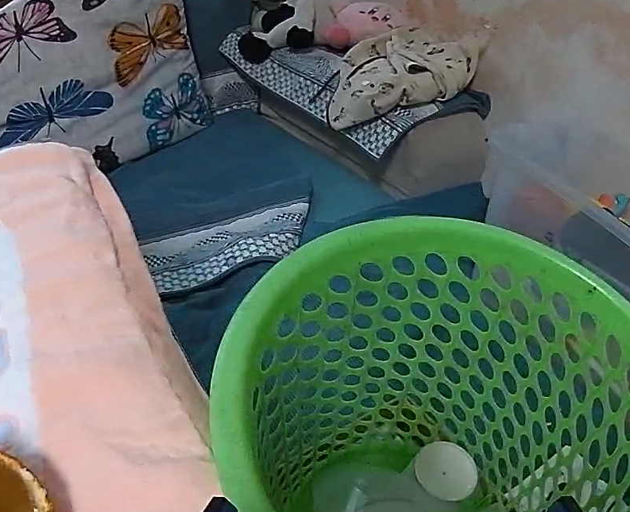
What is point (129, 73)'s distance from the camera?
0.982 m

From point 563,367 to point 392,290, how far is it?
0.135m

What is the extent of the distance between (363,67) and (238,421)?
850mm

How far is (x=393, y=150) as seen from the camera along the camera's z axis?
891 mm

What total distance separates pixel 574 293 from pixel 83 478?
0.300m

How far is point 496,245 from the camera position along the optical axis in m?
0.300

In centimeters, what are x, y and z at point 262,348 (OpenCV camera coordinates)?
(-2.4, 4.2, 22.2)

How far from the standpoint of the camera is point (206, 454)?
18.0 centimetres

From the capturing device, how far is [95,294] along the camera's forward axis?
0.254 m

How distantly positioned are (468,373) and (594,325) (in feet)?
0.365

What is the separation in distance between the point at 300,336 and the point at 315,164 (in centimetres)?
78.7

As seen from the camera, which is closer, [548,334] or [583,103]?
[548,334]

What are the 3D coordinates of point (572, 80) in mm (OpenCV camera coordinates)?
(438, -344, 758)

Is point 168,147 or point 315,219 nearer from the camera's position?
point 315,219

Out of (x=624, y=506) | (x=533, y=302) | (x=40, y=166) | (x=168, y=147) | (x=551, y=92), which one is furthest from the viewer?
(x=168, y=147)

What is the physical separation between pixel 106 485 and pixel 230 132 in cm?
106.3

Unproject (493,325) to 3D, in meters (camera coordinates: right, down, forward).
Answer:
(0.126, 0.047, 0.328)

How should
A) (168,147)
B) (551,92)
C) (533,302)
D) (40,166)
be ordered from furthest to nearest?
1. (168,147)
2. (551,92)
3. (40,166)
4. (533,302)

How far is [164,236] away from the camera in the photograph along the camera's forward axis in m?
0.809

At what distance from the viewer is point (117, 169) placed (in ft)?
3.312

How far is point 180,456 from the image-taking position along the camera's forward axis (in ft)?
0.586

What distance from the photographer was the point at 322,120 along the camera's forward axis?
38.88 inches
